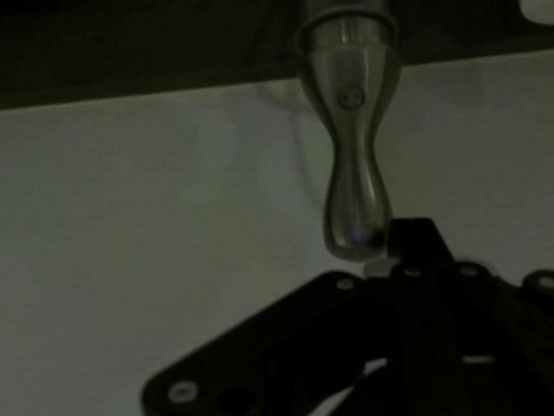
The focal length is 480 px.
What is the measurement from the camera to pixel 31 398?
360mm

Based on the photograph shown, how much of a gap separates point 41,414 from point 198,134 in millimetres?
225

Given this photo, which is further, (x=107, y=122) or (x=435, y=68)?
(x=107, y=122)

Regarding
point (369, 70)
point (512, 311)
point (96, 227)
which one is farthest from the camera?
point (96, 227)

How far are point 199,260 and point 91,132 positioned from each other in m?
0.123

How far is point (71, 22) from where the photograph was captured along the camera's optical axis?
1.188 ft

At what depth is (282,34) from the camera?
0.333 m

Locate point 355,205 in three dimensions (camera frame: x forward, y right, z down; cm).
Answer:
(18.8, 3.1, -0.1)

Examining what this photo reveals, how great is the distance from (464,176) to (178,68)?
0.212 m

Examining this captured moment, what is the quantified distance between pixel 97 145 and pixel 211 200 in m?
0.094

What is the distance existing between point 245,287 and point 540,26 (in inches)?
10.22

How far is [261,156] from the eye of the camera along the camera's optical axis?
34.2cm

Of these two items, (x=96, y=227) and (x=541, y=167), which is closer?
(x=541, y=167)

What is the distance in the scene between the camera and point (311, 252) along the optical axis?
332 mm

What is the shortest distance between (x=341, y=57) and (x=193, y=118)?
6.71 inches

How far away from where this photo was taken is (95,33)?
35.9 centimetres

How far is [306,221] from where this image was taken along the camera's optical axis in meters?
0.334

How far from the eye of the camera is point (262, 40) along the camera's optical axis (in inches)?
13.24

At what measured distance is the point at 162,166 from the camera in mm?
355

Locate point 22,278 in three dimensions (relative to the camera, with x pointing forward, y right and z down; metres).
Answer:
(0.369, -0.181, 0.050)

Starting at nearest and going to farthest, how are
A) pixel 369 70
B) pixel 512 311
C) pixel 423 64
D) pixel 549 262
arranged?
pixel 512 311, pixel 369 70, pixel 549 262, pixel 423 64

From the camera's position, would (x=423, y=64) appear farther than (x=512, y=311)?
Yes

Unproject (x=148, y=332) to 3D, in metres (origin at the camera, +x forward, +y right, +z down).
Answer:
(0.350, -0.089, 0.087)
